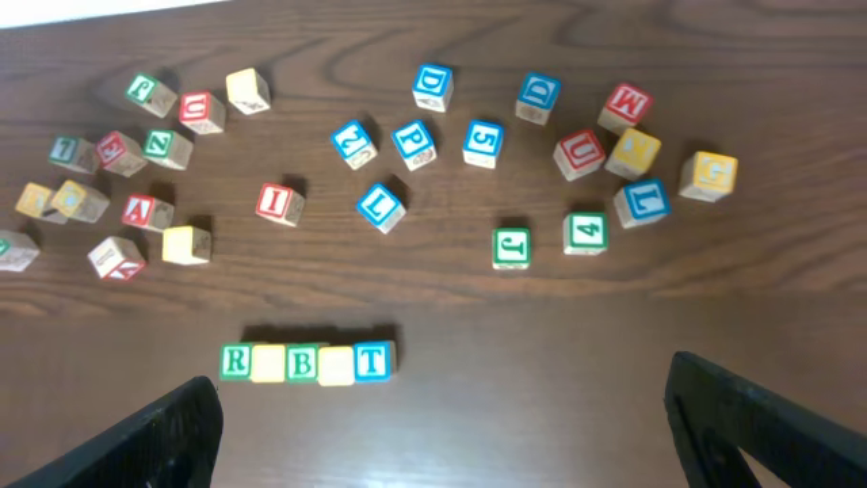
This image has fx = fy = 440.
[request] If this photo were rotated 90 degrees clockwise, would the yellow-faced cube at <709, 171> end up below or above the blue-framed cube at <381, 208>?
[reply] Below
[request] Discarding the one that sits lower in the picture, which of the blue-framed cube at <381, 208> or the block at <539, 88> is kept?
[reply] The block
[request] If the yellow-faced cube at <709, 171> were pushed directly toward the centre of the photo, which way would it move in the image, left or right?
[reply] Left
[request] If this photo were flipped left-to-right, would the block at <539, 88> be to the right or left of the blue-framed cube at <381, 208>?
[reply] Left
